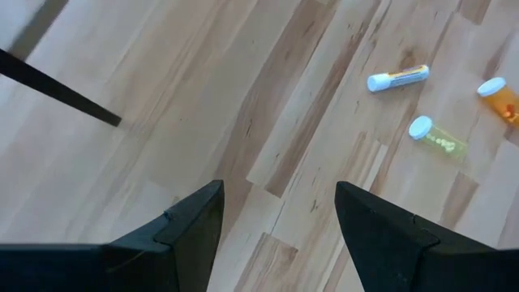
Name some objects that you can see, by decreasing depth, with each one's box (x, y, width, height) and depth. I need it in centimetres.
orange pill bottle: [478, 77, 41, 50]; 31.7 cm
white lip balm tube: [367, 65, 63, 27]; 30.0 cm
yellow pill bottle: [409, 116, 58, 44]; 29.9 cm
black metal leg: [0, 49, 122, 78]; 17.7 cm

